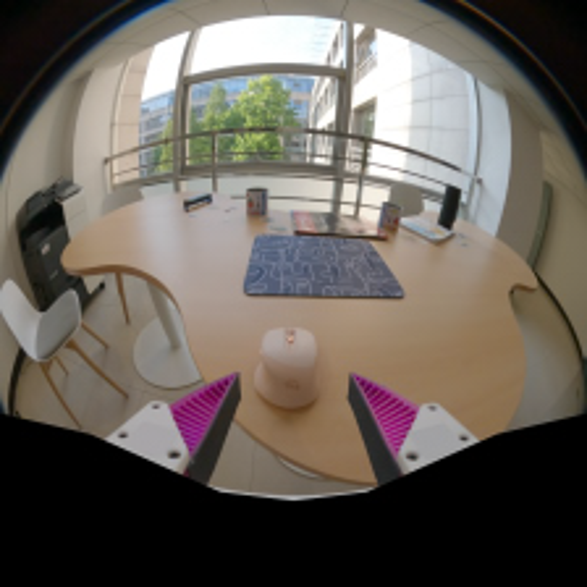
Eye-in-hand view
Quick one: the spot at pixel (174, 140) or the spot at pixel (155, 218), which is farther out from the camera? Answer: The more distant is the spot at pixel (174, 140).
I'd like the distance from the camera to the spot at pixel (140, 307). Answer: Looks like 143 centimetres.
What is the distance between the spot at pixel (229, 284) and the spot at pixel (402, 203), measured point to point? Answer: About 159 centimetres.
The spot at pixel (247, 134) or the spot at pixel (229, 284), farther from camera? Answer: The spot at pixel (247, 134) is further.
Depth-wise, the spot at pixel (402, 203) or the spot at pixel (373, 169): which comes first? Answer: the spot at pixel (402, 203)
